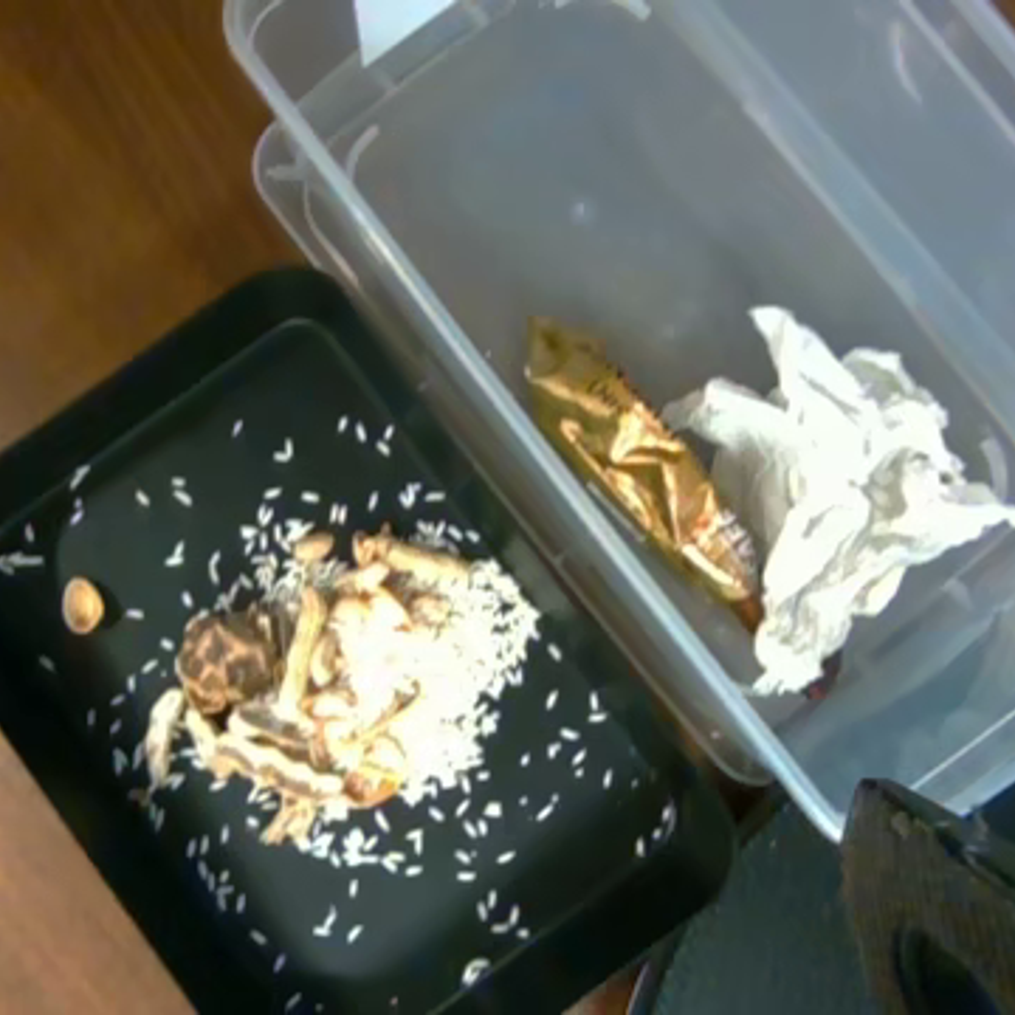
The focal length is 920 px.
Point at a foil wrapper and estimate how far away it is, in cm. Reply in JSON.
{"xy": [601, 424], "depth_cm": 33.4}
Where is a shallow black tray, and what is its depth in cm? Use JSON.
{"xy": [269, 370], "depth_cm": 36.2}
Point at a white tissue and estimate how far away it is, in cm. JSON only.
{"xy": [838, 469], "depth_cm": 31.3}
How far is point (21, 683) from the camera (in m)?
0.350
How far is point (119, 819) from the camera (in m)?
0.347
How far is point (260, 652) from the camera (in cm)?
33.3
